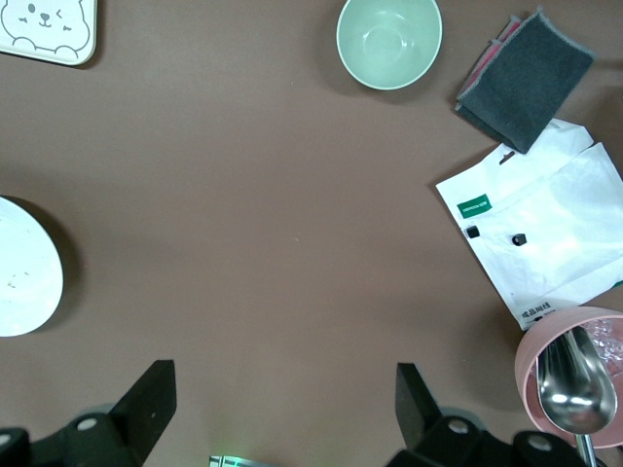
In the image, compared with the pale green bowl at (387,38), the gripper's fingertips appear lower.
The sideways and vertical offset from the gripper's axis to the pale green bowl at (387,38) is 10.6 centimetres to the right and 26.9 centimetres up.
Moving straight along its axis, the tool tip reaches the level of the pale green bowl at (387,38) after 33.7 centimetres.
